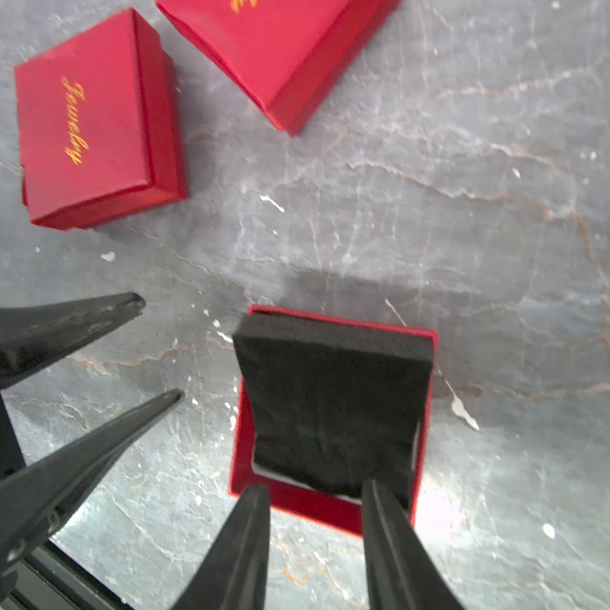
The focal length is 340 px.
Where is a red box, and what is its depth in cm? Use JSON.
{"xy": [96, 90], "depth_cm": 17.3}
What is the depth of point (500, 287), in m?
0.150
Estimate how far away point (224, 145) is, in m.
0.192
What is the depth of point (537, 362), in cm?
14.6
